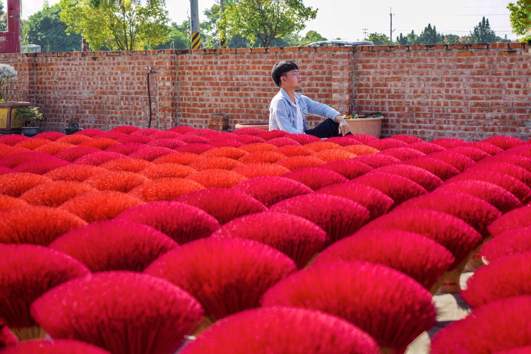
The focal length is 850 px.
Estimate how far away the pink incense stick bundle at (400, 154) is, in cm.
623.1
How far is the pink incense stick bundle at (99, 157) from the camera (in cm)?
584.7
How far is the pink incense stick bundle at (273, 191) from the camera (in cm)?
400.3
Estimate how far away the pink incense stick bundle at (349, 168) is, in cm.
497.5
